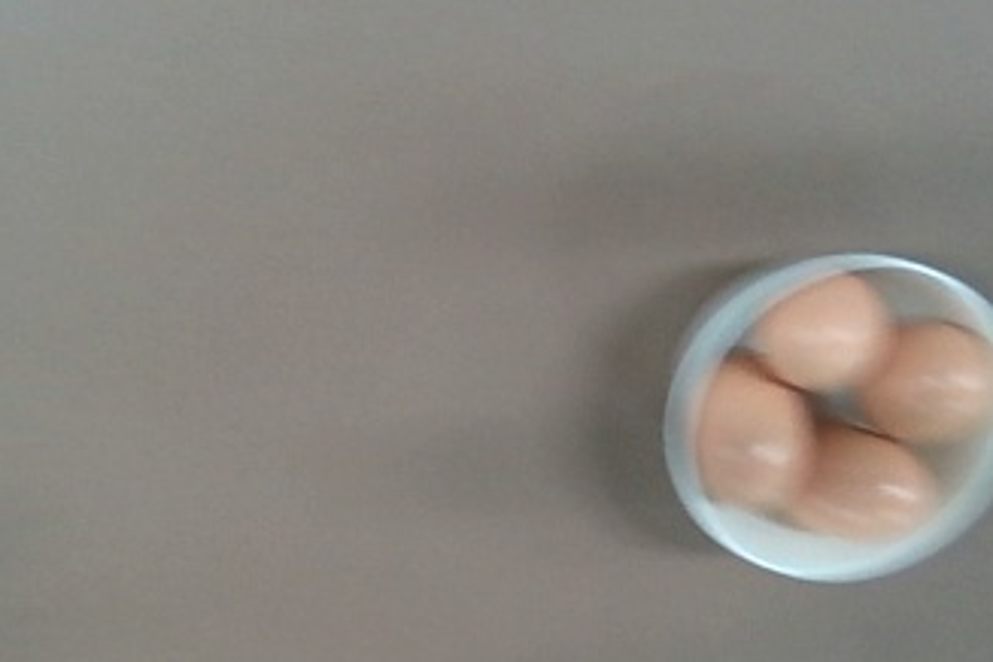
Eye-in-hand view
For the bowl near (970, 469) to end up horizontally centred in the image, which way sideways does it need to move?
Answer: left
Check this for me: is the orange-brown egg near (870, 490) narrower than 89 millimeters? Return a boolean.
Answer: true
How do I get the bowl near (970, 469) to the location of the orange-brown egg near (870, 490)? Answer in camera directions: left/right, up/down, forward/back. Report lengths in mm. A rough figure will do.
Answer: 39 to the left, 7 down, 8 back
